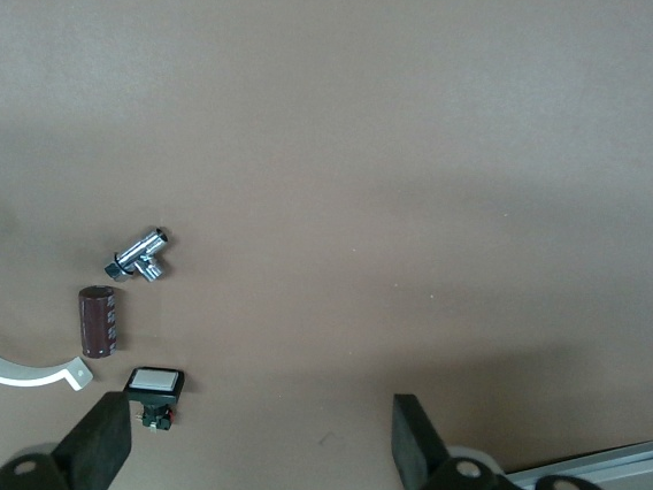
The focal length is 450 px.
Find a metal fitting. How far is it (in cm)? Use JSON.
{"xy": [138, 257], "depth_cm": 38.6}
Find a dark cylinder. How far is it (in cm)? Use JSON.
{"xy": [94, 299], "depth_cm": 39.2}
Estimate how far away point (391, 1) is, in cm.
34.2
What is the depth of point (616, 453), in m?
0.45
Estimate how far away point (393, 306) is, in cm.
41.3
